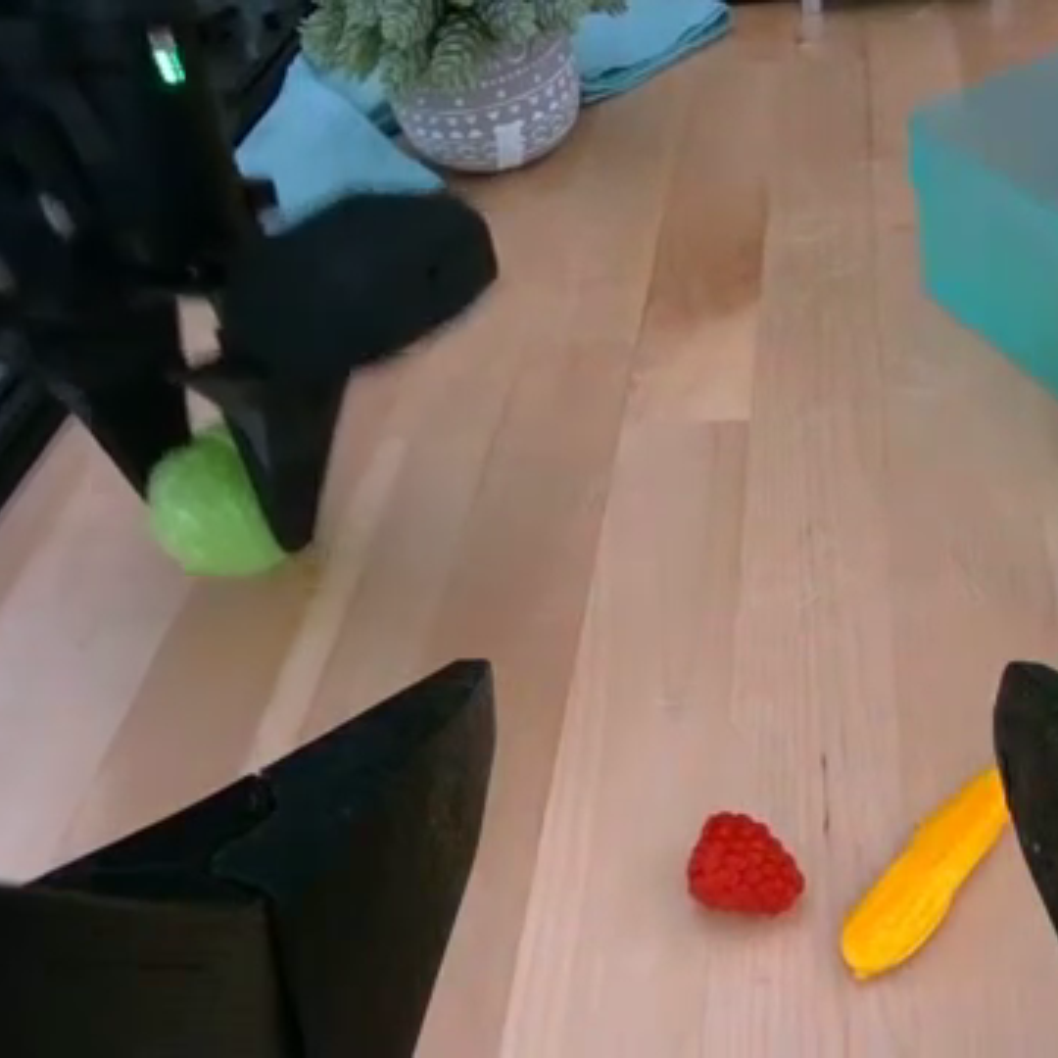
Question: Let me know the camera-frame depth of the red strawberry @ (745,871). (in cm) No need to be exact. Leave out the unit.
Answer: 22

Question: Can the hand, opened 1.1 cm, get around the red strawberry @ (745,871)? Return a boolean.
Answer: false

